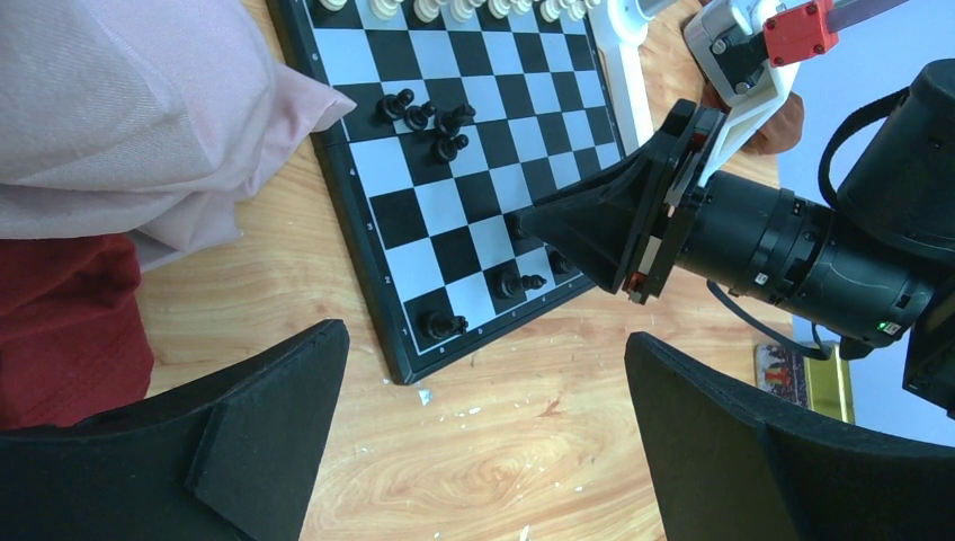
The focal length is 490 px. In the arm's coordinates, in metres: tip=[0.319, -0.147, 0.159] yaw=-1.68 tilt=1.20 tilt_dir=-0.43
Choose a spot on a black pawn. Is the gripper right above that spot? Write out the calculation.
Black pawn: at (392, 104)
Going straight down, the gripper lands at: (313, 351)
Gap right in the picture ~ 0.023 m
Gap up in the picture ~ 0.143 m
Picture right, in the arm's axes = (cos(yaw), sin(yaw)) = (cos(-1.68), sin(-1.68)) = (-0.109, -0.994)
Picture up, in the arm's axes = (-sin(yaw), cos(yaw)) = (0.994, -0.109)
Move = gap right * picture right + gap up * picture up = 0.023 * (-0.109, -0.994) + 0.143 * (0.994, -0.109) = (0.140, -0.038) m
New position = tip + move = (0.319, -0.147) + (0.140, -0.038) = (0.459, -0.185) m
Distance to move = sqrt(0.140**2 + (-0.038)**2) = 0.145 m
Lined up (within 0.02 m)? 0.145 >= 0.02, so no
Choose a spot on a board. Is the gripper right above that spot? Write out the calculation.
Board: at (426, 211)
Going straight down, the gripper lands at: (313, 351)
Gap right in the picture ~ 0.055 m
Gap up in the picture ~ 0.087 m
Picture right, in the arm's axes = (cos(yaw), sin(yaw)) = (cos(-1.68), sin(-1.68)) = (-0.109, -0.994)
Picture up, in the arm's axes = (-sin(yaw), cos(yaw)) = (0.994, -0.109)
Move = gap right * picture right + gap up * picture up = 0.055 * (-0.109, -0.994) + 0.087 * (0.994, -0.109) = (0.080, -0.064) m
New position = tip + move = (0.319, -0.147) + (0.080, -0.064) = (0.399, -0.211) m
Distance to move = sqrt(0.080**2 + (-0.064)**2) = 0.102 m
Lined up (within 0.02 m)? 0.102 >= 0.02, so no
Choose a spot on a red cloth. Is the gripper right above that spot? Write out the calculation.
Red cloth: at (74, 346)
Going straight down, the gripper lands at: (313, 351)
Gap right in the picture ~ -0.100 m
Gap up in the picture ~ -0.005 m
Picture right, in the arm's axes = (cos(yaw), sin(yaw)) = (cos(-1.68), sin(-1.68)) = (-0.109, -0.994)
Picture up, in the arm's axes = (-sin(yaw), cos(yaw)) = (0.994, -0.109)
Move = gap right * picture right + gap up * picture up = -0.100 * (-0.109, -0.994) + (-0.005) * (0.994, -0.109) = (0.006, 0.100) m
New position = tip + move = (0.319, -0.147) + (0.006, 0.100) = (0.325, -0.047) m
Distance to move = sqrt(0.006**2 + 0.100**2) = 0.100 m
Lined up (within 0.02 m)? 0.100 >= 0.02, so no
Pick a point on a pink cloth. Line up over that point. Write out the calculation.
Pink cloth: at (157, 113)
Going straight down, the gripper lands at: (313, 351)
Gap right in the picture ~ -0.090 m
Gap up in the picture ~ 0.043 m
Picture right, in the arm's axes = (cos(yaw), sin(yaw)) = (cos(-1.68), sin(-1.68)) = (-0.109, -0.994)
Picture up, in the arm's axes = (-sin(yaw), cos(yaw)) = (0.994, -0.109)
Move = gap right * picture right + gap up * picture up = -0.090 * (-0.109, -0.994) + 0.043 * (0.994, -0.109) = (0.053, 0.085) m
New position = tip + move = (0.319, -0.147) + (0.053, 0.085) = (0.372, -0.062) m
Distance to move = sqrt(0.053**2 + 0.085**2) = 0.100 m
Lined up to begin with (within 0.02 m)? 0.100 >= 0.02, so no
